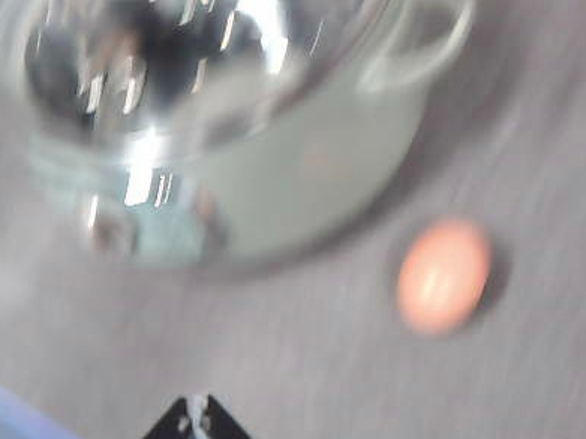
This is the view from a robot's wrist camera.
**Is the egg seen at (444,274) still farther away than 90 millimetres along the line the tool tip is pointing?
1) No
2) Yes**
2)

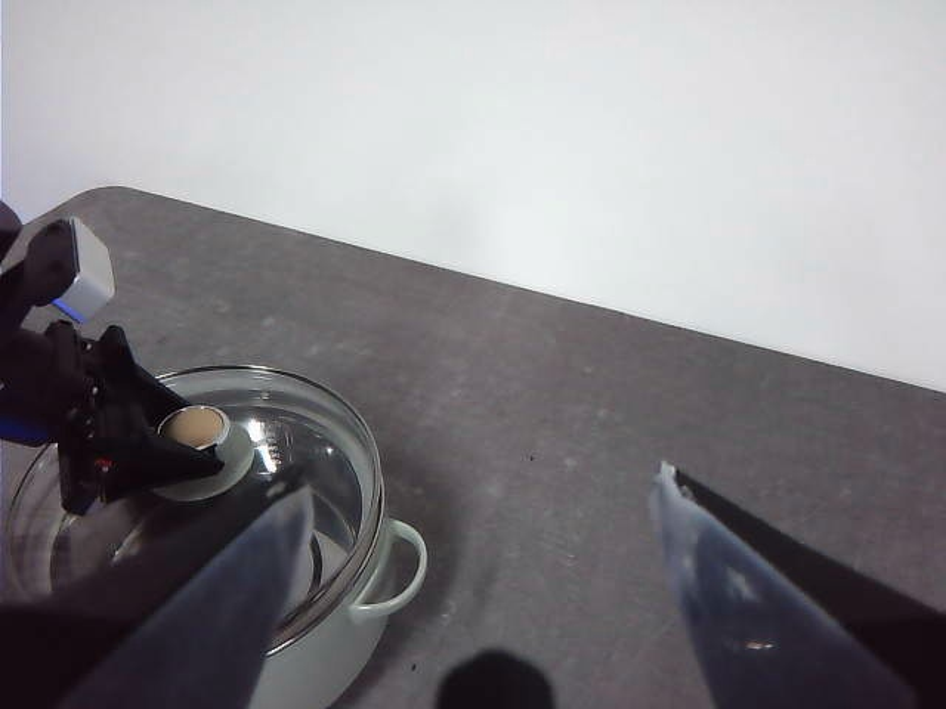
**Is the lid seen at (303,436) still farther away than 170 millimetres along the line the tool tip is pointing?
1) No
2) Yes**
2)

